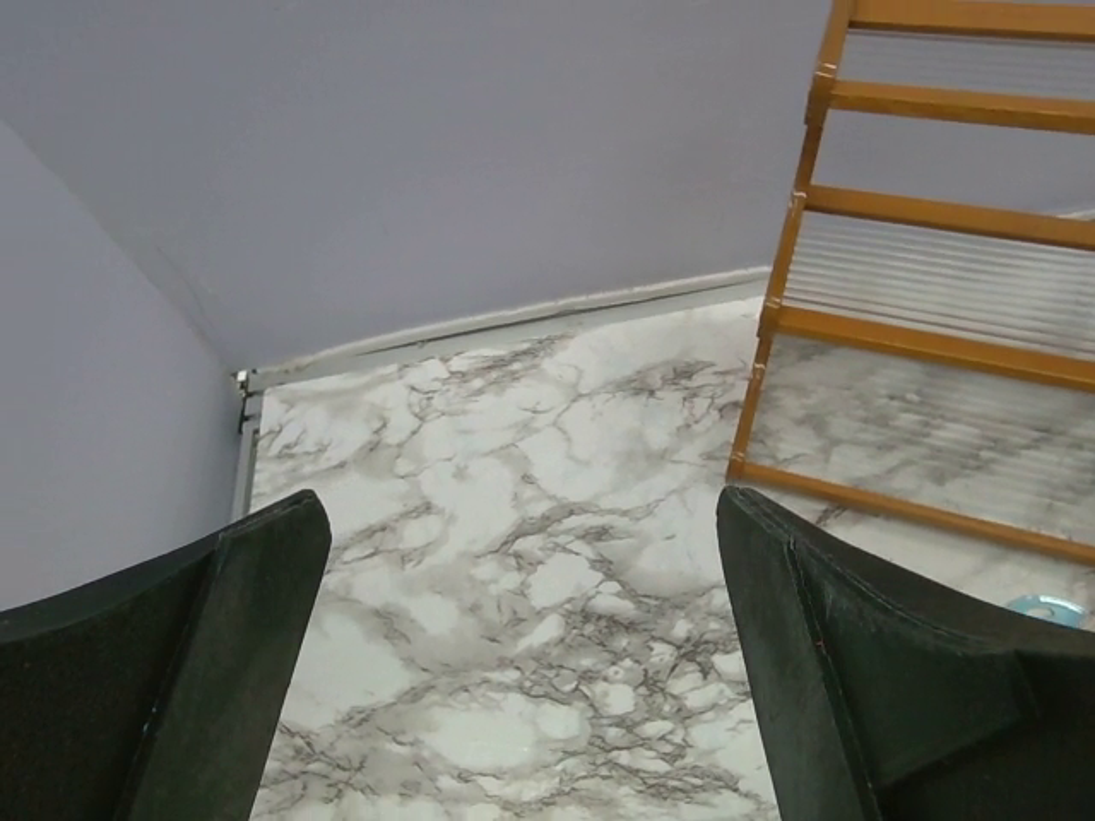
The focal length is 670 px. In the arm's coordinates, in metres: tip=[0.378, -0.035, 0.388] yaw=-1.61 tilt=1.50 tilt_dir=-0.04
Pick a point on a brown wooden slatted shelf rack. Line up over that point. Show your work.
Brown wooden slatted shelf rack: pixel (948, 346)
Going straight down, the gripper lands at: (602, 767)
Offset right in the image ≈ 0.236 m
Offset up in the image ≈ 0.205 m
Image right, in the arm's axes = (cos(yaw), sin(yaw)) = (cos(-1.61), sin(-1.61)) = (-0.039, -0.999)
Image up, in the arm's axes = (-sin(yaw), cos(yaw)) = (0.999, -0.039)
Move = offset right × image right + offset up × image up = 0.236 × (-0.039, -0.999) + 0.205 × (0.999, -0.039) = (0.196, -0.244) m
New position = tip + move = (0.378, -0.035) + (0.196, -0.244) = (0.574, -0.279) m
Distance to move = √(0.196² + (-0.244)²) = 0.313 m
Lined up before moving (within 0.02 m)? 0.313 ≥ 0.02, so no
